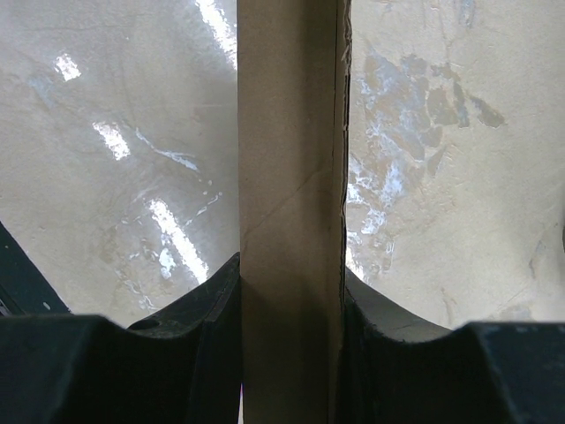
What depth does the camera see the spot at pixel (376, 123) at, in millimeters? Looks like 245 millimeters.
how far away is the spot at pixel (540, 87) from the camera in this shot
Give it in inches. The depth is 10.2 inches.
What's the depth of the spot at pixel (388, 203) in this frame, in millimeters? Estimated at 255 millimeters.
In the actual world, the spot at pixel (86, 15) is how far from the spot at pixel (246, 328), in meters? About 0.215 meters apart.
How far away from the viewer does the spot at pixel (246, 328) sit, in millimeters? The camera is 116 millimeters from the spot at pixel (246, 328).
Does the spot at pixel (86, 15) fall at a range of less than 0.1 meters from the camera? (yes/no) No
